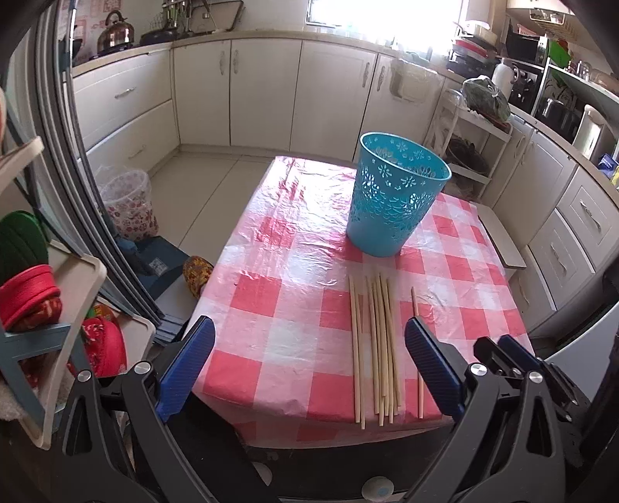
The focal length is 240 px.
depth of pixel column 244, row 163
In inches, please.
Roughly 51.7 in.

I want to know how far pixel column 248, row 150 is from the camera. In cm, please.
133.0 cm or so.

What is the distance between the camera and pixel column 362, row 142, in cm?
29.5 cm, roughly.

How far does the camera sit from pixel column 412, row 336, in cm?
Approximately 10.3 cm.

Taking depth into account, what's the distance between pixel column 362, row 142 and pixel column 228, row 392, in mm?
Roughly 345 mm in a straight line.

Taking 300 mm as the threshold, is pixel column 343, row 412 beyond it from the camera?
Nope

